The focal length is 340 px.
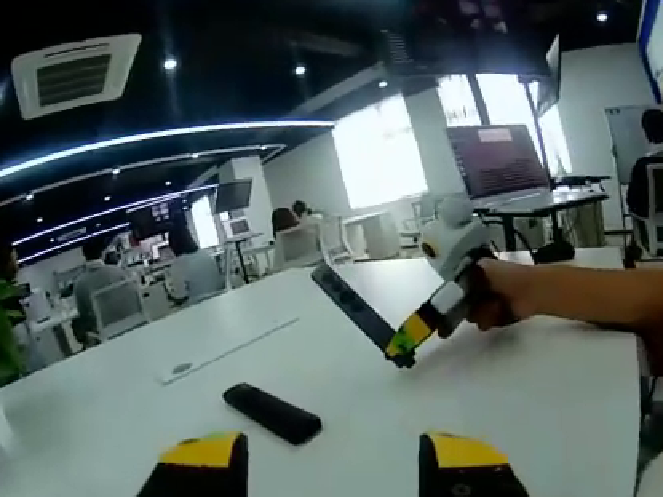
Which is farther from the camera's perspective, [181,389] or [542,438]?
[181,389]

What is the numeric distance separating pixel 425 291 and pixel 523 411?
404mm

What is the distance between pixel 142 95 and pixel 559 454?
4.13 m

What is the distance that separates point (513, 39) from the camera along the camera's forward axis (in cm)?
81.9

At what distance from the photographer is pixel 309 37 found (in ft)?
10.45

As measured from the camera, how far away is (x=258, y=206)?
20.065 ft

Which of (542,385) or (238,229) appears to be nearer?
(542,385)

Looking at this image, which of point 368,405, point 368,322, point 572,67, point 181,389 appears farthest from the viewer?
point 572,67

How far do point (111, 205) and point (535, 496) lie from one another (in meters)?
7.18

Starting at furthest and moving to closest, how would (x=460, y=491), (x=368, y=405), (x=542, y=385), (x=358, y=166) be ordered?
(x=358, y=166) > (x=368, y=405) > (x=542, y=385) > (x=460, y=491)

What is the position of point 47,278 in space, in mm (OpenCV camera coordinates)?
(-5287, 363, 4595)

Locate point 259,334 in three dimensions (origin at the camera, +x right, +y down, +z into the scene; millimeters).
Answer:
(-134, 159, 604)

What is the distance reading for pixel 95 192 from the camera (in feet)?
17.07

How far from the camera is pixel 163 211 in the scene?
3195mm

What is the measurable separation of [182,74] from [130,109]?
2.574 ft

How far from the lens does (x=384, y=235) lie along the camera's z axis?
4789mm

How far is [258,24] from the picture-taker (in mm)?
2680

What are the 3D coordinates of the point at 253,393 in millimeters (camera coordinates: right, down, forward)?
(-89, 162, 346)

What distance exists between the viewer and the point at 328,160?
19.613 ft

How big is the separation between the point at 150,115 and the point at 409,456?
4468 millimetres

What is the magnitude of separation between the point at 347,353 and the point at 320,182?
5.89 metres

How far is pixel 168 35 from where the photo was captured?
90.87 inches

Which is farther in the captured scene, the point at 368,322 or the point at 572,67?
the point at 572,67
